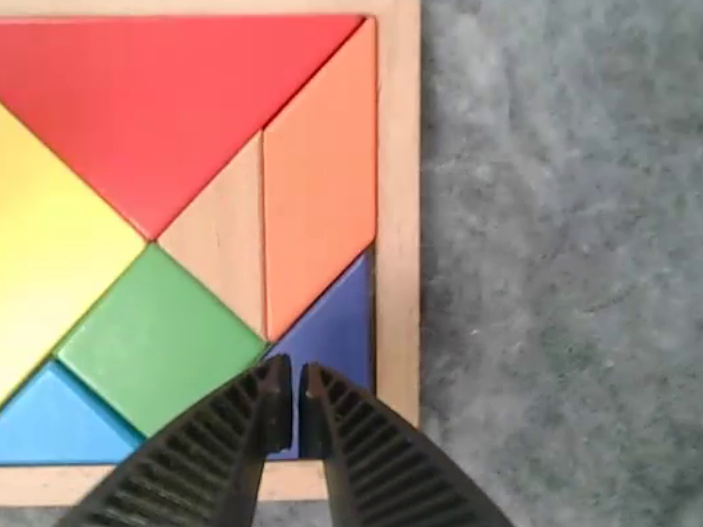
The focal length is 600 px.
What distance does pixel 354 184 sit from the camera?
0.453 ft

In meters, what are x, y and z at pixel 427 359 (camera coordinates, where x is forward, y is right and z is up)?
(0.151, 0.019, -0.024)

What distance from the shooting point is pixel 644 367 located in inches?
6.10

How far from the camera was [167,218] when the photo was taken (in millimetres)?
138

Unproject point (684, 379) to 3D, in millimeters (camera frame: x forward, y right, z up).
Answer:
(155, 83, -29)

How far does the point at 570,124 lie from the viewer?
148 millimetres

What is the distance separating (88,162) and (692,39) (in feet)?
0.471

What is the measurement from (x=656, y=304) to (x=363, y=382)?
0.245 feet

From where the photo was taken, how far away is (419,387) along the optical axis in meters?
0.152

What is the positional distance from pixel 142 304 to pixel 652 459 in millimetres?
132

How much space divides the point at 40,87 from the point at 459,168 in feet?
0.322

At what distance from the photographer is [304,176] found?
0.137m

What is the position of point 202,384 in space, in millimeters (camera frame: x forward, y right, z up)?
(144, -36, -29)

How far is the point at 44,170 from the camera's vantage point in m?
0.136

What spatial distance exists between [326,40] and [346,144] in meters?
0.023

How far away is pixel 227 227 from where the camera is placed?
0.138 m

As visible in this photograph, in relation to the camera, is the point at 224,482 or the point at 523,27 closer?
the point at 224,482

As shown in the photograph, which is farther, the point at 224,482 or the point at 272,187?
the point at 272,187

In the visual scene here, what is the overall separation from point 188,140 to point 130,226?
0.024m

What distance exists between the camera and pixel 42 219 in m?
0.137
